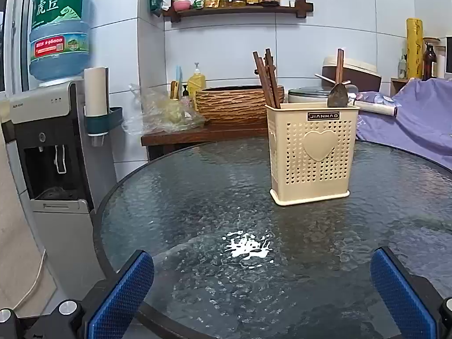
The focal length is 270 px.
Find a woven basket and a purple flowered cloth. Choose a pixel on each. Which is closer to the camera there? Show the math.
Woven basket: at (233, 104), depth ≈ 100.5 cm
Purple flowered cloth: at (446, 132), depth ≈ 87.4 cm
Compare the depths: 87.4 < 100.5
Answer: purple flowered cloth
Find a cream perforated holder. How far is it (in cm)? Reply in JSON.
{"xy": [311, 138], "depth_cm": 40.8}
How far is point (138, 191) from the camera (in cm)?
50.6
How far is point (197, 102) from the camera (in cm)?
109.4
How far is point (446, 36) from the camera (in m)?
0.989
